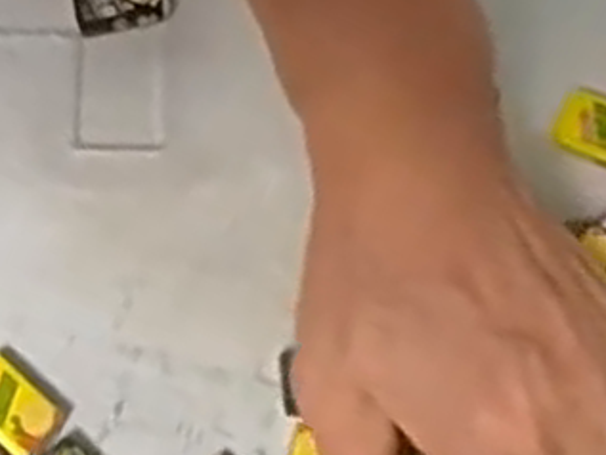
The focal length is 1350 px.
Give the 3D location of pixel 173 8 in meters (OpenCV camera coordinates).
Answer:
(-0.037, -0.063, 0.384)

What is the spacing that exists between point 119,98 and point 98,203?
31 mm

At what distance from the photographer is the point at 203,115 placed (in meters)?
0.385

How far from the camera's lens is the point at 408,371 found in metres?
0.325

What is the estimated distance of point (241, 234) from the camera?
0.382 meters

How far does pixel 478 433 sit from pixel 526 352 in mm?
22

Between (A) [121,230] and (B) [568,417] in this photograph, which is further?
(A) [121,230]

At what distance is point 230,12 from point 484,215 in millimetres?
111

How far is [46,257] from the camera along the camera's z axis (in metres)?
0.372

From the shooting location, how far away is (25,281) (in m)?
0.371

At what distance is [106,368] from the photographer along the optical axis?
1.211ft

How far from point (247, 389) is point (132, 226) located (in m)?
0.055

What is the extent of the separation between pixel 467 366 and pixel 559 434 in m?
0.025

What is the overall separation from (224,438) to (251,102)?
95mm

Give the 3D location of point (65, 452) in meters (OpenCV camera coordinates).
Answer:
(-0.062, 0.059, 0.355)

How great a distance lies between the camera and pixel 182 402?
369 millimetres

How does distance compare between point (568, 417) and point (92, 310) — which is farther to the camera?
point (92, 310)

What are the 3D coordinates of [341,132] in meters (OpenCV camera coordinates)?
(0.009, -0.022, 0.318)

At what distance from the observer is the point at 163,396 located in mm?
369

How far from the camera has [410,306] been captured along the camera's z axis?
32.3 cm
